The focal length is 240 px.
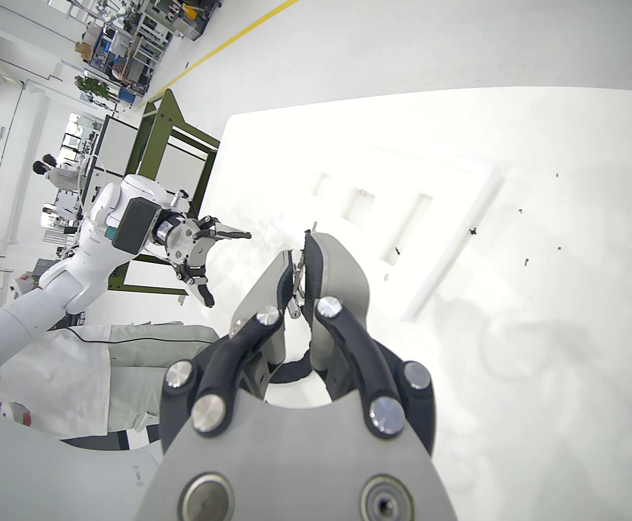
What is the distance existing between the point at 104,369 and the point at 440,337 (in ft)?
3.11

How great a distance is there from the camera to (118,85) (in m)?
4.66

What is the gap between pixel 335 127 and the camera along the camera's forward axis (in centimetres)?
43.8

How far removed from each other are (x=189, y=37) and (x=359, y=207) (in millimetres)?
5366

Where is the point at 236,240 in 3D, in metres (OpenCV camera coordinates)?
(-0.182, -0.034, 0.630)

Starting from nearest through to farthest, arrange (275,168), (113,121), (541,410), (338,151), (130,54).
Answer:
(541,410) → (338,151) → (275,168) → (113,121) → (130,54)

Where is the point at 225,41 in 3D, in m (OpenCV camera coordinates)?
(-0.933, -2.518, 2.659)

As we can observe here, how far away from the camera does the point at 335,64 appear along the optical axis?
1331mm

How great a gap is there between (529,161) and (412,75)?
1041mm

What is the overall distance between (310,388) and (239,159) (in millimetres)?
610

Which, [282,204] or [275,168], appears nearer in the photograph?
[282,204]

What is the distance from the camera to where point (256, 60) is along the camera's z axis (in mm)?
2015

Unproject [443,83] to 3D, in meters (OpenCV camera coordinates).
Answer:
(0.562, -0.686, 0.893)

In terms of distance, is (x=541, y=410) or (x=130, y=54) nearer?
(x=541, y=410)

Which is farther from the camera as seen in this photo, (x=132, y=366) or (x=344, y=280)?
(x=132, y=366)

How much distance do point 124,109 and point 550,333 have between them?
721.9 centimetres

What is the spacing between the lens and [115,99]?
483.5 cm

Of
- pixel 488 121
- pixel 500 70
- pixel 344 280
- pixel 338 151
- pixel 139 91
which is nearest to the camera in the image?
pixel 344 280

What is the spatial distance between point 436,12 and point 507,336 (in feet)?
4.64

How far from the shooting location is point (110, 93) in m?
4.73

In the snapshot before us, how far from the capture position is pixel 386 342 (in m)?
0.33

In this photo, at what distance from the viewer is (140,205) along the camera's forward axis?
27.7cm

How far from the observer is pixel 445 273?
0.29 m
